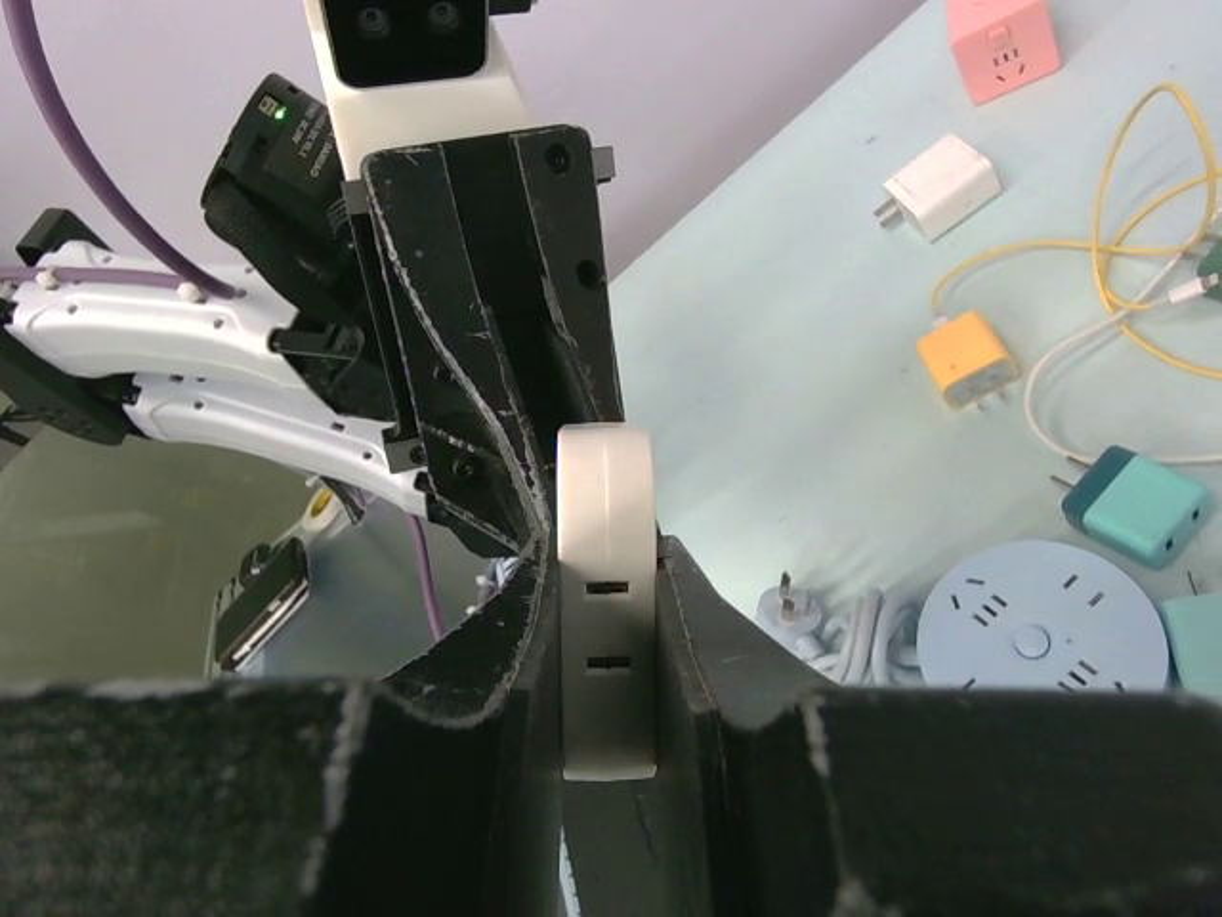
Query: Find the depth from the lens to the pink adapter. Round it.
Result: 52 cm
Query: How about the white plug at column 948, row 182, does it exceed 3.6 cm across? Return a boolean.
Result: true
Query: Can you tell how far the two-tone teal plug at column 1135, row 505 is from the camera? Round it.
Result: 34 cm
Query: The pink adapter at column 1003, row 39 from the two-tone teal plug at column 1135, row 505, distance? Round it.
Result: 36 cm
